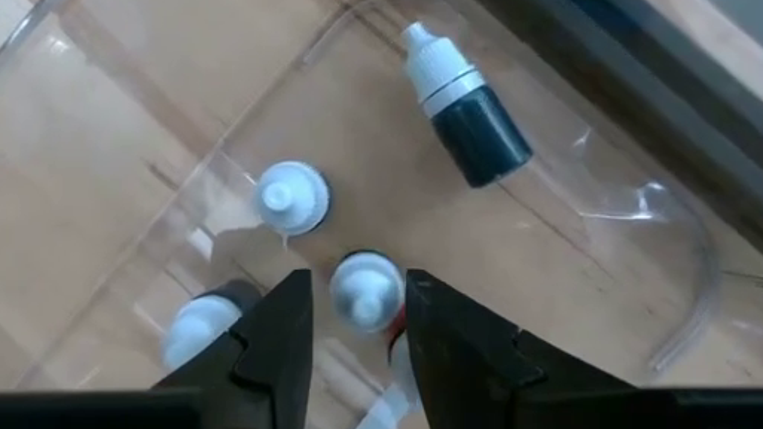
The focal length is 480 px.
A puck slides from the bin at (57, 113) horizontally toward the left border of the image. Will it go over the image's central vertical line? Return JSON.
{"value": "no"}

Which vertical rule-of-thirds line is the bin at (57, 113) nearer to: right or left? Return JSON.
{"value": "left"}

